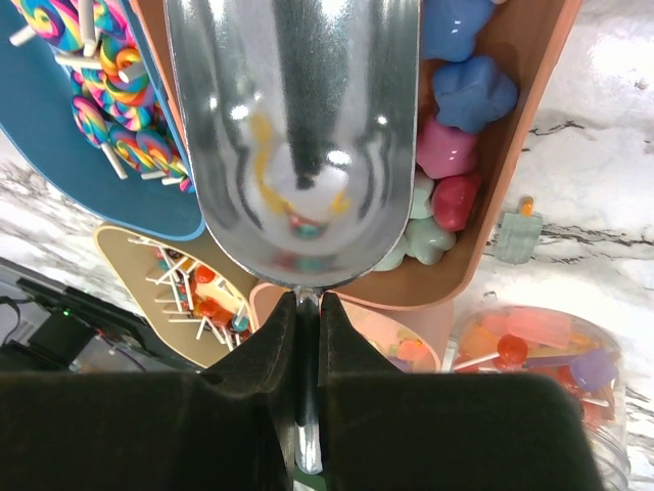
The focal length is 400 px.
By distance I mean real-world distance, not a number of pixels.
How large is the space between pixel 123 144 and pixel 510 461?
20.5 centimetres

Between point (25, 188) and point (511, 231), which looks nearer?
point (511, 231)

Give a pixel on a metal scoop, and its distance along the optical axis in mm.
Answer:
(297, 134), 94 mm

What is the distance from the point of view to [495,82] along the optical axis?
0.355 ft

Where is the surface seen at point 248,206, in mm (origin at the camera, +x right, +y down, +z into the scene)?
(-20, -10, 100)

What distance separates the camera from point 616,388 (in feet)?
0.618

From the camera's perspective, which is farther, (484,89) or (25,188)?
(25,188)

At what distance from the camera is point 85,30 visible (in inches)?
5.36

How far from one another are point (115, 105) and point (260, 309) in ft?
0.387

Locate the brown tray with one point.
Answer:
[531,102]

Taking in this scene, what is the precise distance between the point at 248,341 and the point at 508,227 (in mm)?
118

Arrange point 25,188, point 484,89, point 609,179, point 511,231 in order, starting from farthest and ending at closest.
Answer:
point 25,188, point 511,231, point 609,179, point 484,89

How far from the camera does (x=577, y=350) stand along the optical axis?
0.185 m

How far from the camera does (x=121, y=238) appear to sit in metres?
0.243

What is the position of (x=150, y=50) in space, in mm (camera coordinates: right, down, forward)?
(-51, -56, 113)

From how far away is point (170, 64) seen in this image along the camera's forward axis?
0.114 m

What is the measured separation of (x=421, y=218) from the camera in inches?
5.97

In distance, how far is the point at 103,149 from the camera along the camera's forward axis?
0.629 feet
